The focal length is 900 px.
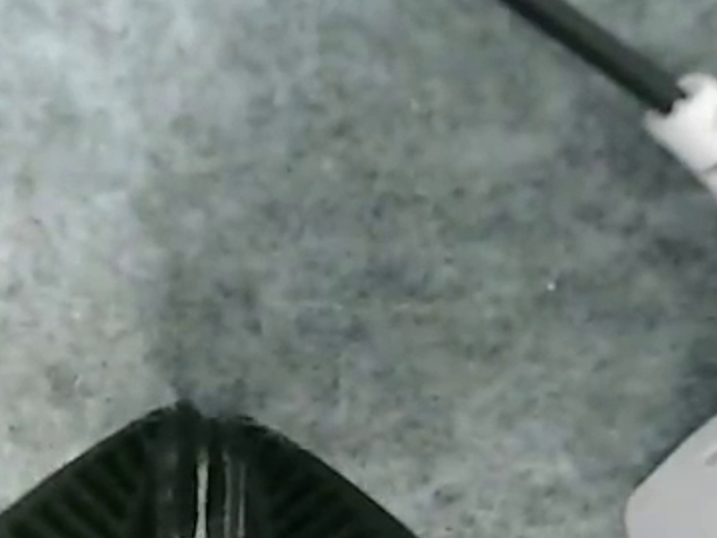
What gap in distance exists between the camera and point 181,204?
105 millimetres

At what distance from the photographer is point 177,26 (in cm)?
9.5

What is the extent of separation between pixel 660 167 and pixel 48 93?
0.226 ft

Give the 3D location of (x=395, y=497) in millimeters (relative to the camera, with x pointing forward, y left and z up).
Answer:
(129, -5, -33)

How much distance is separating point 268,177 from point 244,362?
2.7 centimetres

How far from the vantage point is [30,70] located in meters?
0.096

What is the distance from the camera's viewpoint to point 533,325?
0.115 meters

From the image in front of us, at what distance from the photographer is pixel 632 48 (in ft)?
0.313

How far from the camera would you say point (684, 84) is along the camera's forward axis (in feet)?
0.313

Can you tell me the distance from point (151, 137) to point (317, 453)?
5.1cm

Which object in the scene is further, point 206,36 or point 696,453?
point 696,453

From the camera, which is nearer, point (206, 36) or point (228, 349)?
point (206, 36)

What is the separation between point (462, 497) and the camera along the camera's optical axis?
0.425 feet

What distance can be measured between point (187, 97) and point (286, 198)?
1.7cm

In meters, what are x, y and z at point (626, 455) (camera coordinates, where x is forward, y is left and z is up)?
(0.127, -0.036, -0.025)

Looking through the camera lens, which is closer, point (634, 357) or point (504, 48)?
point (504, 48)

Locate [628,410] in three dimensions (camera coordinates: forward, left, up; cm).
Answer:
(12.3, -3.5, -1.9)

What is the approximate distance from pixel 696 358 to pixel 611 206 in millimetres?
25

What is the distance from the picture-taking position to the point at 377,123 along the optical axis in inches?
3.99

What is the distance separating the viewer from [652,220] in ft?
0.358
